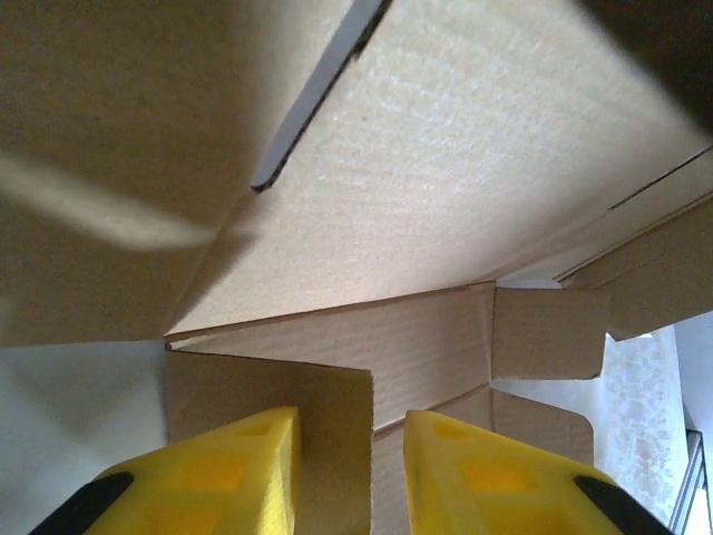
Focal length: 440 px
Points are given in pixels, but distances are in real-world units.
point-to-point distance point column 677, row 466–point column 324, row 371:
0.577 m.
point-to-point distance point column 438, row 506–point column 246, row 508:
0.027 m.
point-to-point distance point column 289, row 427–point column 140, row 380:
0.046 m.
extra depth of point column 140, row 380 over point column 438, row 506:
0.042 m.
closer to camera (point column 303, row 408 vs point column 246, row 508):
Point column 246, row 508.
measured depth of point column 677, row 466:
0.482 m.
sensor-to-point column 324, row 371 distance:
0.086 m.
